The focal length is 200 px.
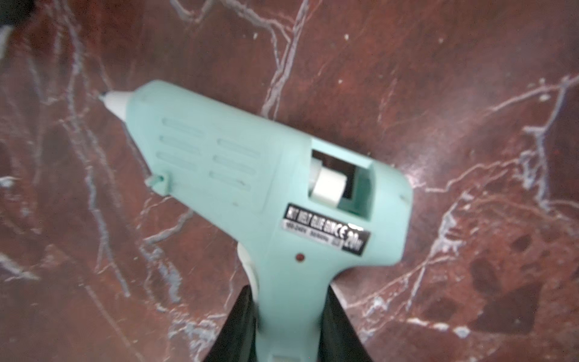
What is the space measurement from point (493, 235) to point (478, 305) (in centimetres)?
3.3

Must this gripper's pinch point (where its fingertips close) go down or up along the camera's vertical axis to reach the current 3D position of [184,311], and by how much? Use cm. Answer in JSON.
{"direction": "down", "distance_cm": 2.2}

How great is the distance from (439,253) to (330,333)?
6.1 cm

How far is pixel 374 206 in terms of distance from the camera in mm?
66

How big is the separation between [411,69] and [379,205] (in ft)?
0.167

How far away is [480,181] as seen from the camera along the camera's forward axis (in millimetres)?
82

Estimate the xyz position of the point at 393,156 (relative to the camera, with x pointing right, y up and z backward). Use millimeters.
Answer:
(45, 9, -84)

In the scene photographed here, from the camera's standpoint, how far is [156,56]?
8.9 cm

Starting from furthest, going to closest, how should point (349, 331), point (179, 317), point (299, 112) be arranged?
point (179, 317) → point (299, 112) → point (349, 331)

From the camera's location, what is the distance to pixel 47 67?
0.318ft

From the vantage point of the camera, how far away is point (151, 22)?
86 mm

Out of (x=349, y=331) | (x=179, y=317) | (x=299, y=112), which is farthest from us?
(x=179, y=317)

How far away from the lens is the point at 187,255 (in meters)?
0.109

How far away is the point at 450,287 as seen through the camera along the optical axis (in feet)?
0.305

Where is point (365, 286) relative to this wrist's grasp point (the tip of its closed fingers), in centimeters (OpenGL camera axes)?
(3.8, 0.3, -0.2)

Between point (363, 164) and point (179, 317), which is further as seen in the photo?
point (179, 317)

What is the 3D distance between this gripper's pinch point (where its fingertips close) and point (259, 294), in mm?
25

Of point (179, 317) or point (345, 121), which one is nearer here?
point (345, 121)

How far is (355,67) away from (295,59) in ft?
0.079

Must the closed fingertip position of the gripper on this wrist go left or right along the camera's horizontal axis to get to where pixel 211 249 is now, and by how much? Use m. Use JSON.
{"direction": "left", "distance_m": 0.039}

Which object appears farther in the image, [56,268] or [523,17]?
[56,268]

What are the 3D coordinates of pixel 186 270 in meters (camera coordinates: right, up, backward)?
(-0.054, -0.047, -0.112)

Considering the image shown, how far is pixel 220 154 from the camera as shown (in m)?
0.067

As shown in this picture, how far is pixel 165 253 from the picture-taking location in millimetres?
111

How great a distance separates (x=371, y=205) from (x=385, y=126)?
0.034 metres

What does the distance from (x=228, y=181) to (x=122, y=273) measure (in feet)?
0.342

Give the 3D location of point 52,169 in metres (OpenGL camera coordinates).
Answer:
(-0.125, 0.004, -0.109)
